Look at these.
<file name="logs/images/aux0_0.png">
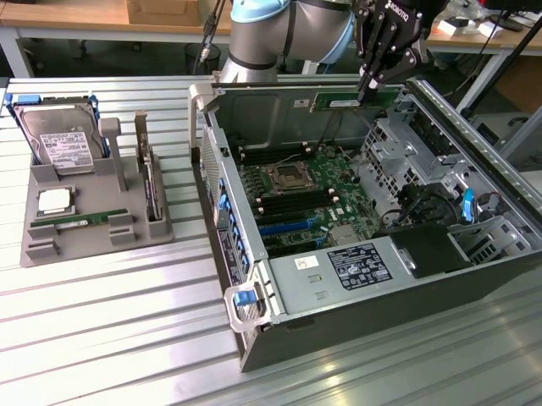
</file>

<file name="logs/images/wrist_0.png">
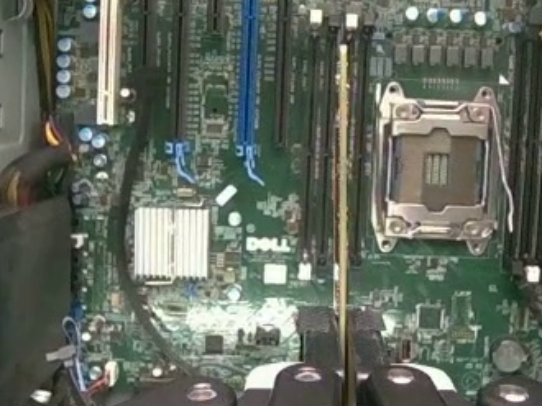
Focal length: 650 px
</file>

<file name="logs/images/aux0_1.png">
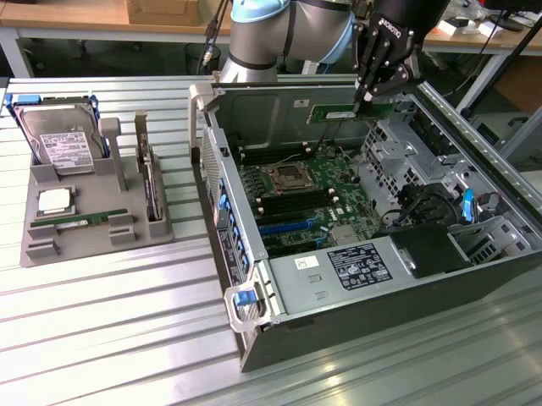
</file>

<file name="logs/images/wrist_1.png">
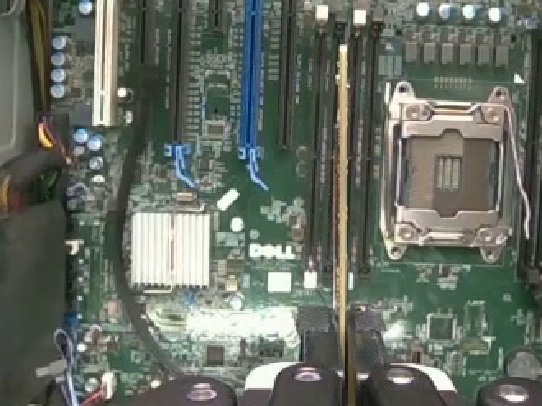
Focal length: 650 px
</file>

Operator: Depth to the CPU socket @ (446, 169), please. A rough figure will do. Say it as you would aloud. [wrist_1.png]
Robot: three hundred sixty-seven millimetres
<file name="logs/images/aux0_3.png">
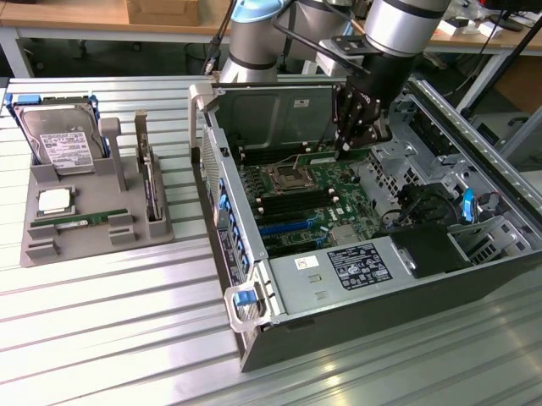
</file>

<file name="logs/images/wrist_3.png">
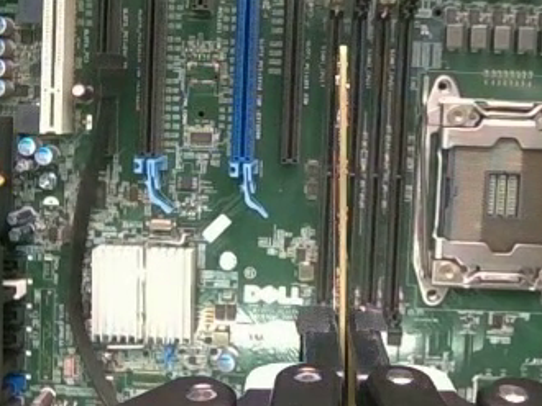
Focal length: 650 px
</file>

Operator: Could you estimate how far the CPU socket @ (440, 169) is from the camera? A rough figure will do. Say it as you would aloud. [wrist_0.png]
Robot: three hundred eighty-six millimetres
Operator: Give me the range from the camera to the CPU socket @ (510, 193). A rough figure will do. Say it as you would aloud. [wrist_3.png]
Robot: two hundred eighty-two millimetres
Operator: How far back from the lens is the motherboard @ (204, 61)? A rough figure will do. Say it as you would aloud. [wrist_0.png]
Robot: three hundred eighty-three millimetres
